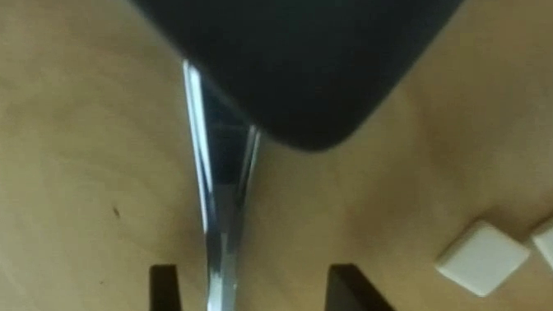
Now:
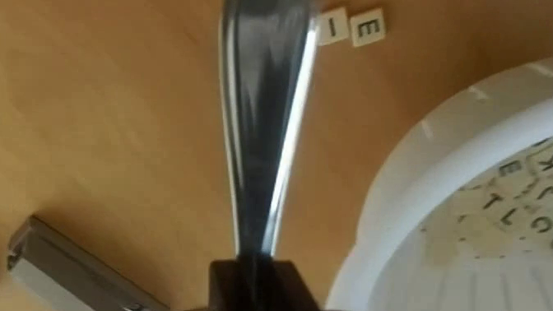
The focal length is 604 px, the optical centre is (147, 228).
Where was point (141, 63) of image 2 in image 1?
out of view
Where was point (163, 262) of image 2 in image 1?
out of view
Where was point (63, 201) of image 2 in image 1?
out of view
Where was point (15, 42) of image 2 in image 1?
out of view
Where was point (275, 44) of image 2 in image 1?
moved
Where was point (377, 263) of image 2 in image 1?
out of view
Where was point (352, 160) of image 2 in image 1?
out of view
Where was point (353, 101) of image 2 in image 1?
out of view
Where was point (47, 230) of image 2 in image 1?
out of view
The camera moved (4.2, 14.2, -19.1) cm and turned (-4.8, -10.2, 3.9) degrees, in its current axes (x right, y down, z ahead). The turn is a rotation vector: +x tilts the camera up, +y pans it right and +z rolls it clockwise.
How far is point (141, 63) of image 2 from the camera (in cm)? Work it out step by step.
In image 1: out of view, so can't triangulate
Estimated depth ≈ 39.1 cm
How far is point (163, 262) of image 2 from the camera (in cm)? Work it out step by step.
In image 1: out of view, so can't triangulate
Estimated depth ≈ 48.2 cm
